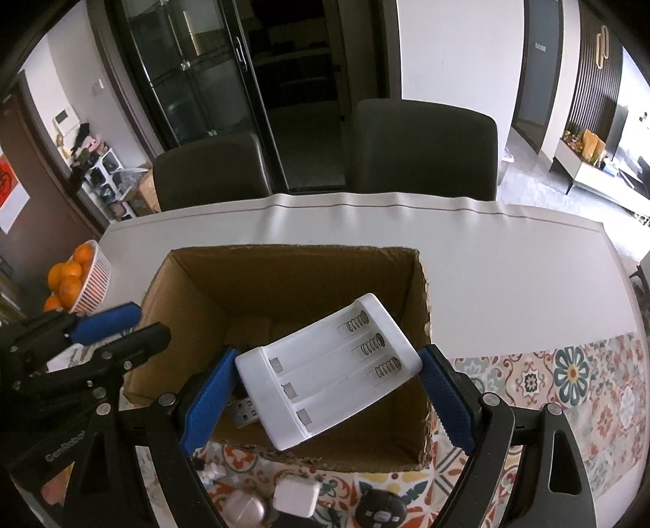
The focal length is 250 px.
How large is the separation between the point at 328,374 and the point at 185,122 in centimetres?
170.5

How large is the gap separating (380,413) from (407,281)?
0.15m

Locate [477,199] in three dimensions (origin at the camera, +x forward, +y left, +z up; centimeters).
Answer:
(52.8, -37.7, 20.3)

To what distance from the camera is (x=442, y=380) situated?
0.277ft

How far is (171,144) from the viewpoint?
4.127 ft

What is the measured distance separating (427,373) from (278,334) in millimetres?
236

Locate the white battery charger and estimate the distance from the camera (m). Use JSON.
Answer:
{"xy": [329, 368], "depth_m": 0.108}

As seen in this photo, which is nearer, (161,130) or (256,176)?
(256,176)

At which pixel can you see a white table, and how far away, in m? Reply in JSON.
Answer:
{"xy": [508, 264], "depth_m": 0.324}

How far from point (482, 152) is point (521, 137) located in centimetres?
276.9

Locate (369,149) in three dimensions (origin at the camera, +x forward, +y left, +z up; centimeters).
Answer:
(53.9, -9.9, 31.4)

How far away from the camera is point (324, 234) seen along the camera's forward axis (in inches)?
15.90

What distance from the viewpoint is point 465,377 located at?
0.265ft

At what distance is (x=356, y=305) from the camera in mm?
124

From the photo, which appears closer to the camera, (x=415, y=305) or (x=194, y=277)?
(x=415, y=305)

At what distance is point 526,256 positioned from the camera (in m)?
0.33

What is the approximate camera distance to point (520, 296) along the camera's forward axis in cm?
29.2

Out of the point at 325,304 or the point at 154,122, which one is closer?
the point at 325,304

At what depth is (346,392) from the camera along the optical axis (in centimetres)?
10.2
